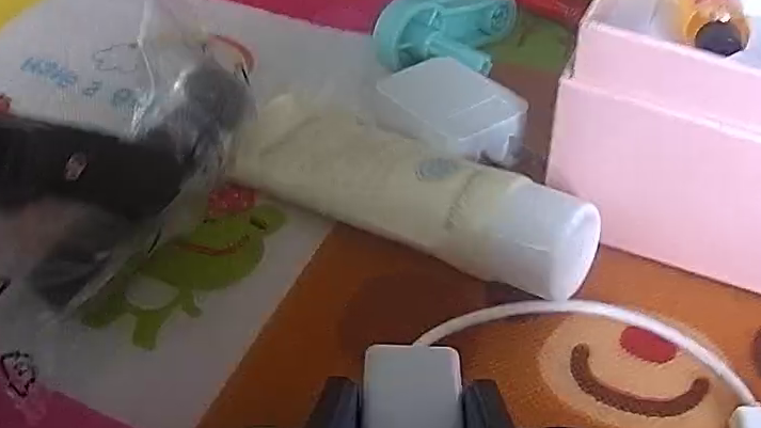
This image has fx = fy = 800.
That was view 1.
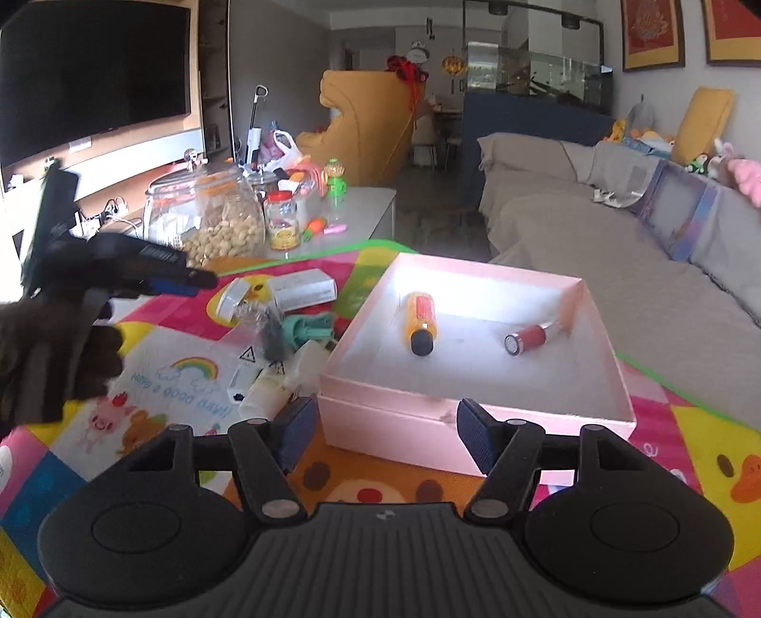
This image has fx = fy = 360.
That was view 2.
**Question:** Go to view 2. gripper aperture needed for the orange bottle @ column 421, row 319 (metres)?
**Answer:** 0.034

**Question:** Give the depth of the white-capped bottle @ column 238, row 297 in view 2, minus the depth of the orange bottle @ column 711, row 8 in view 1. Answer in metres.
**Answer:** 0.056

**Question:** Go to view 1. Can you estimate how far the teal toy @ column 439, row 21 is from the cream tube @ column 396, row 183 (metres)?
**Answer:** 0.101

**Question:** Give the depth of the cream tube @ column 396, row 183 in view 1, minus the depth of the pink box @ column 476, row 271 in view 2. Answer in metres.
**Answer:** -0.129

